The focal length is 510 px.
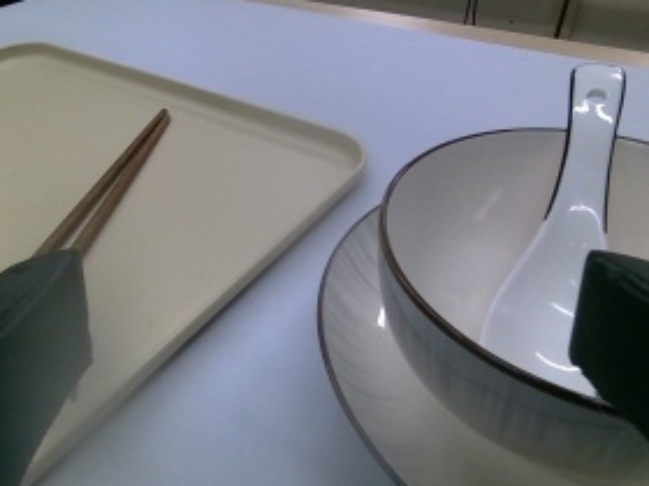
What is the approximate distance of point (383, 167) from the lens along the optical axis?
300 millimetres

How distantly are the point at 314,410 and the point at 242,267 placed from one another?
3.12 inches

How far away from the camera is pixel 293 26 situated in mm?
496

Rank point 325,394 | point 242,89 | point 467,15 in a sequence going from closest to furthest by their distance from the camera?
point 325,394 → point 242,89 → point 467,15

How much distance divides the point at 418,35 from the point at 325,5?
8.72 inches

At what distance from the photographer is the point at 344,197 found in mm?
276

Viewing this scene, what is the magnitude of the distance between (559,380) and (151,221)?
19.8cm

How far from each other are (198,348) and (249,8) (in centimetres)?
46.5

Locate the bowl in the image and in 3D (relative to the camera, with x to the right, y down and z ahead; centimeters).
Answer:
[467, 258], at (4.8, 0.5, 17.4)

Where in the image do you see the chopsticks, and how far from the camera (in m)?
(112, 188), 0.282 m

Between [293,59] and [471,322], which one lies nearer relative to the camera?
[471,322]

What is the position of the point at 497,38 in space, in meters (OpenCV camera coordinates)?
(0.175, -0.209, 0.522)

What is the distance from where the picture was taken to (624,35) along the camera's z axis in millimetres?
1305

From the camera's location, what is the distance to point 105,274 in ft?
0.75

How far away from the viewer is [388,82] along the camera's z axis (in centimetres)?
39.0

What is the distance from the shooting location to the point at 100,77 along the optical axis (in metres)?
0.40

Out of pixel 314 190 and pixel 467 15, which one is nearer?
pixel 314 190

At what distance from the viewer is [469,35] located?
0.52m

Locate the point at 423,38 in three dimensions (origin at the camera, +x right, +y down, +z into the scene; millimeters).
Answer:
(89, -188, 464)
